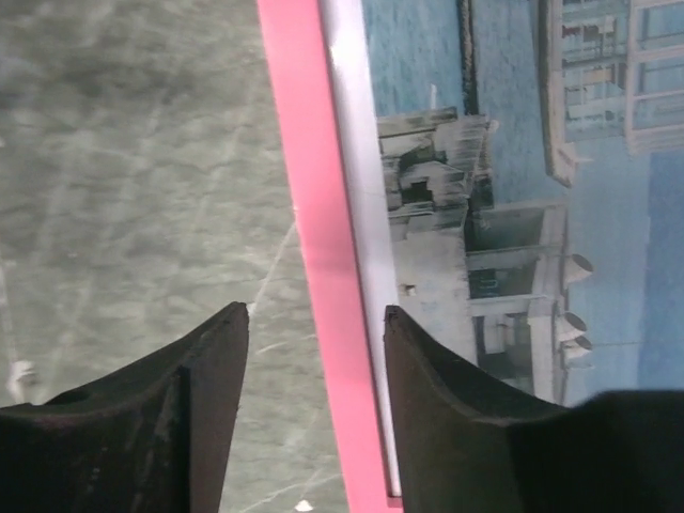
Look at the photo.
Prompt: Camera-to-point column 309, row 238 range?
a. 1.7cm
b. 18.2cm
c. 8.3cm
d. 3.8cm
Response: b

Prompt: Is point column 80, row 356 nearer the camera than point column 528, row 70, or is it the reverse?
a. point column 528, row 70
b. point column 80, row 356
Response: a

Prompt: Point column 102, row 45: more than 40cm from the lens or not?
a. No
b. Yes
Response: a

Prompt: distance camera point column 636, row 239
a. 37.8cm
b. 17.7cm
c. 80.6cm
Response: b

Prompt: Point column 280, row 415 and point column 543, row 115: which is further from the camera?
a. point column 280, row 415
b. point column 543, row 115
Response: a

Prompt: How much is the distance from point column 80, row 356 to point column 280, row 415?
a. 5.3cm
b. 11.2cm
Response: b

Prompt: how far apart point column 543, row 115 and point column 636, row 239
a. 2.2cm
b. 6.0cm
c. 3.7cm
d. 1.4cm
Response: b

